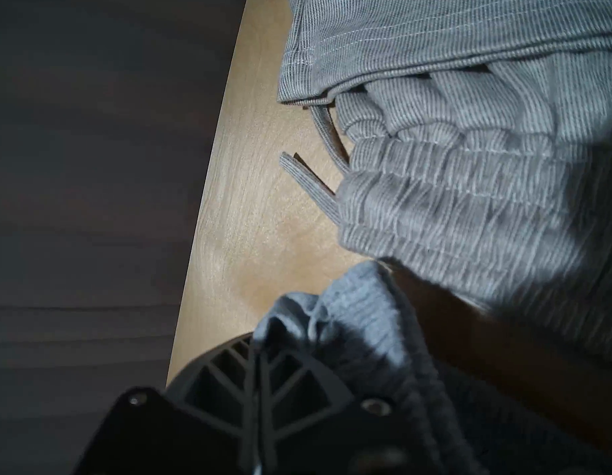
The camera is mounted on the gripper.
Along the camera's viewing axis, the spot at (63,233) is 63.1 centimetres out.
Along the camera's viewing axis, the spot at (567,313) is 7.4 centimetres out.
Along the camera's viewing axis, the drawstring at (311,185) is 16.4 centimetres out.
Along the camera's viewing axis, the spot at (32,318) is 62.8 centimetres out.
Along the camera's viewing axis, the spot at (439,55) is 10.0 centimetres out.
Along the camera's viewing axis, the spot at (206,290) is 25.0 centimetres out.
